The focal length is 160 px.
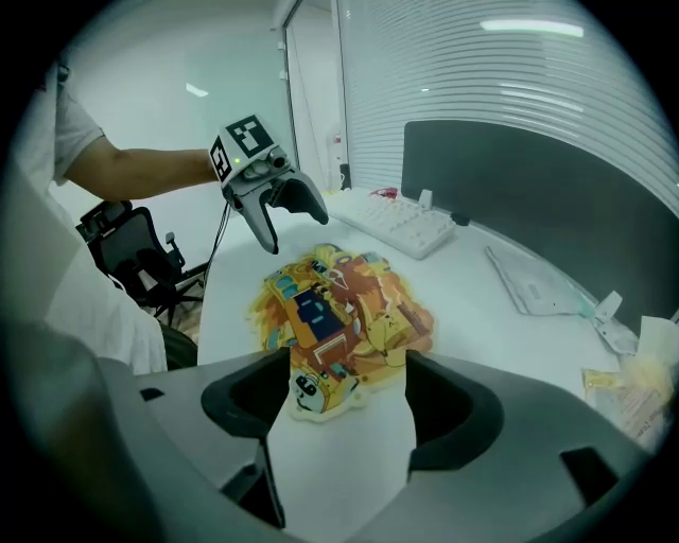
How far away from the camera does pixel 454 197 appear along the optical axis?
35.8 cm

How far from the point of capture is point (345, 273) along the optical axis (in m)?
0.229

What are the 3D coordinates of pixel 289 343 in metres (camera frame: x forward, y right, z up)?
(0.147, -0.052, -0.070)

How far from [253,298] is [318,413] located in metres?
0.160

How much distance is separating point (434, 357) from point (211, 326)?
232 millimetres

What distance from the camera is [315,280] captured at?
0.219 metres

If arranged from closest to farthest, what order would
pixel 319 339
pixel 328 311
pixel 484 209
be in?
pixel 319 339 < pixel 328 311 < pixel 484 209

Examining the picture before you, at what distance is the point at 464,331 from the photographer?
143 millimetres

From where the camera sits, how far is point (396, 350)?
0.447 feet

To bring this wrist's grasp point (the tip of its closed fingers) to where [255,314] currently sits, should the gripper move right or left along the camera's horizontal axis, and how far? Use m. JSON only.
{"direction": "left", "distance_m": 0.098}

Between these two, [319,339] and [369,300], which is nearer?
[319,339]

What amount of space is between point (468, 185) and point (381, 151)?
37.2cm

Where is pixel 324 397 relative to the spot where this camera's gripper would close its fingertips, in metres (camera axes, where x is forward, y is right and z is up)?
(0.001, -0.007, -0.046)

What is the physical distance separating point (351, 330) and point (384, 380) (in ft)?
0.186

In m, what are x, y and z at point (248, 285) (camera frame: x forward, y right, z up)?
(0.220, -0.140, -0.021)

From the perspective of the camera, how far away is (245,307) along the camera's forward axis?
0.186m

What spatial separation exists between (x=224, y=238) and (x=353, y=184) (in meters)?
0.645

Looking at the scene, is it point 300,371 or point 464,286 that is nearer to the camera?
point 300,371

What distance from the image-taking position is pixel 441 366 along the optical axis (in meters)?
0.062

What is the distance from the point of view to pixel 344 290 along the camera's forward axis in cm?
20.2

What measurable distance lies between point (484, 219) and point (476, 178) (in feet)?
0.329

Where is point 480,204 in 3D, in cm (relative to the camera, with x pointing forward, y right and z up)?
(30.6, 33.9, 16.7)

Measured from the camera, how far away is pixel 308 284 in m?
0.213

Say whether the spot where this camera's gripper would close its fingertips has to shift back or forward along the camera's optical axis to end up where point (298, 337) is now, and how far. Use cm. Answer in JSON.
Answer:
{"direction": "forward", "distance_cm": 4.5}

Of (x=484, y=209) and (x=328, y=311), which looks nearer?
(x=328, y=311)

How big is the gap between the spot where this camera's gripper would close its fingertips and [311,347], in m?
0.047

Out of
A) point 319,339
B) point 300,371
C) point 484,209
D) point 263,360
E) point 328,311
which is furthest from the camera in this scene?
point 484,209
